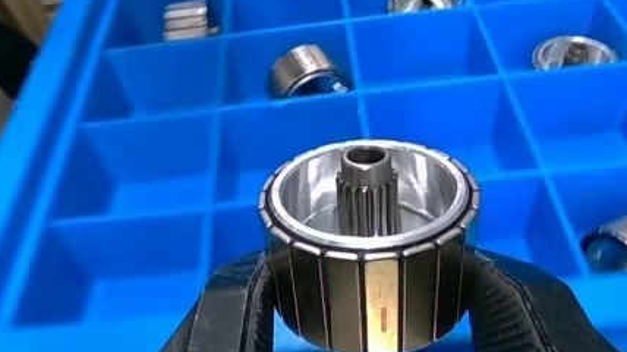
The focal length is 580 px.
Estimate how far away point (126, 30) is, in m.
0.261
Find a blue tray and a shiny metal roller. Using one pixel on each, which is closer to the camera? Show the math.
Blue tray: at (142, 143), depth ≈ 21.8 cm
Shiny metal roller: at (371, 219), depth ≈ 9.6 cm
Compare the depths: 9.6 < 21.8
Closer to the camera: shiny metal roller
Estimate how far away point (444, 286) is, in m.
0.089
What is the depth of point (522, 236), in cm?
19.4
